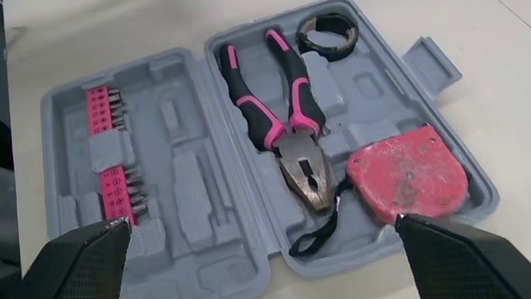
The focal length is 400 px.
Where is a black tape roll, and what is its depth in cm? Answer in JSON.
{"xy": [337, 23], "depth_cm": 30.0}
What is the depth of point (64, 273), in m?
0.067
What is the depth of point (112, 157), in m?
0.259
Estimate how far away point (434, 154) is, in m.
0.223
